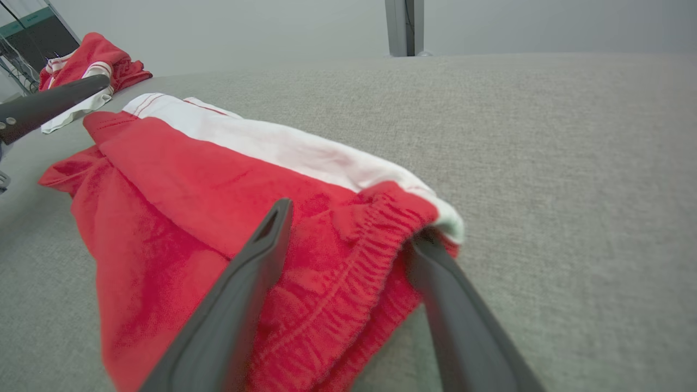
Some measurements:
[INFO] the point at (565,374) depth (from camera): 0.084 m
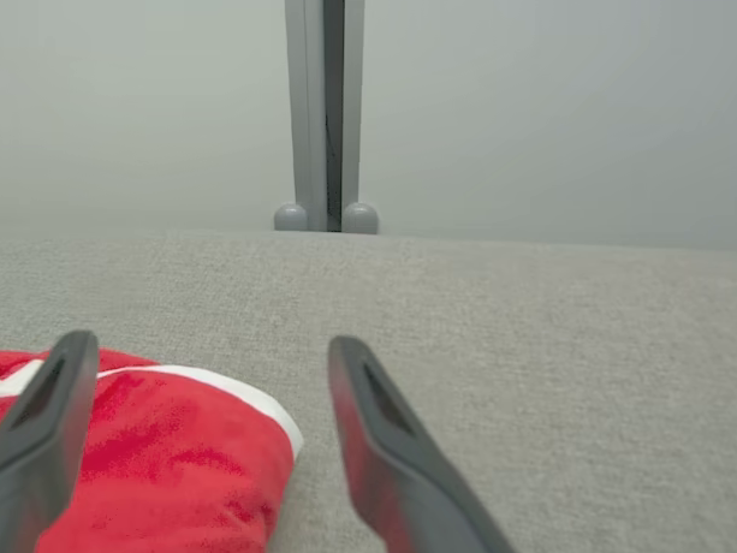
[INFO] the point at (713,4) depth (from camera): 0.565 m
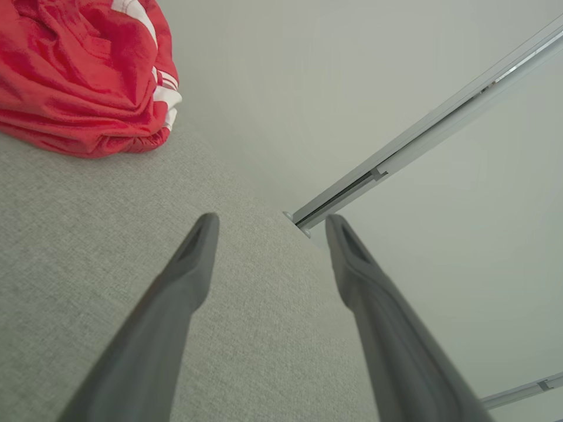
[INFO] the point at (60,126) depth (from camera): 0.198 m
